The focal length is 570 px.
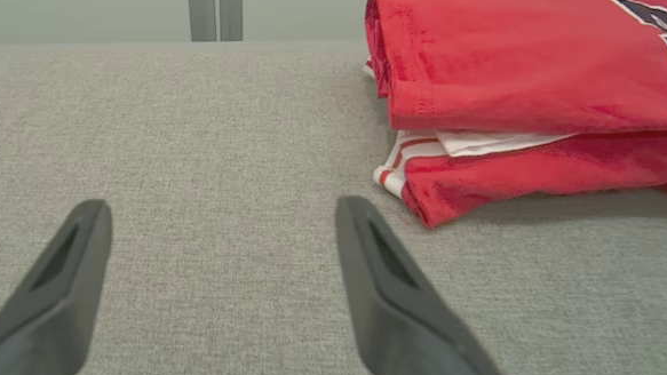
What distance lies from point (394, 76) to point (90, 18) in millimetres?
577

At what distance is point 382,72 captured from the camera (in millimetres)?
348

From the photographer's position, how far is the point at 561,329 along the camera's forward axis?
0.249 m

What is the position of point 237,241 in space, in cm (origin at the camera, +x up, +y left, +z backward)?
(-2.5, 4.5, -26.4)

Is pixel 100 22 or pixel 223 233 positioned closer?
pixel 223 233

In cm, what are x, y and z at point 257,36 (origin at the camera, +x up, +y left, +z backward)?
(21.3, 10.5, -78.6)

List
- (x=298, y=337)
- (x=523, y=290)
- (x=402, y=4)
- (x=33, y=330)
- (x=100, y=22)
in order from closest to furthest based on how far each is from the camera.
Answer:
1. (x=33, y=330)
2. (x=298, y=337)
3. (x=523, y=290)
4. (x=402, y=4)
5. (x=100, y=22)

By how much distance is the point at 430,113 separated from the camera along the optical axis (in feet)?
0.917

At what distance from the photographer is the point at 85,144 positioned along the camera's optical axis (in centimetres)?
31.3

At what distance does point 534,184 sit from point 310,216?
3.96 inches

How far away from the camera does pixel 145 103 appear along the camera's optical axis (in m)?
0.360

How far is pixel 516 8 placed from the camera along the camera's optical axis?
0.363 metres

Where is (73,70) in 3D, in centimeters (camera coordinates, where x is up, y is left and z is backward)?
(9.1, 19.9, -40.5)

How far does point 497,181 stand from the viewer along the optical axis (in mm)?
280

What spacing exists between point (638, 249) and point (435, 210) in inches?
3.57

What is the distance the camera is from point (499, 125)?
282 mm

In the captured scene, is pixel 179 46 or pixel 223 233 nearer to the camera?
pixel 223 233

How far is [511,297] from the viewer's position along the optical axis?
25.9 cm

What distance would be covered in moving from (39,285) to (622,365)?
0.224 m

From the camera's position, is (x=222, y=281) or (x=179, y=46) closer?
(x=222, y=281)

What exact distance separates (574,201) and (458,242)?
0.072m

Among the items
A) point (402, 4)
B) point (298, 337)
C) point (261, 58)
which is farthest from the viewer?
point (261, 58)

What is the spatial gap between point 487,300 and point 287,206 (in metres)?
0.098
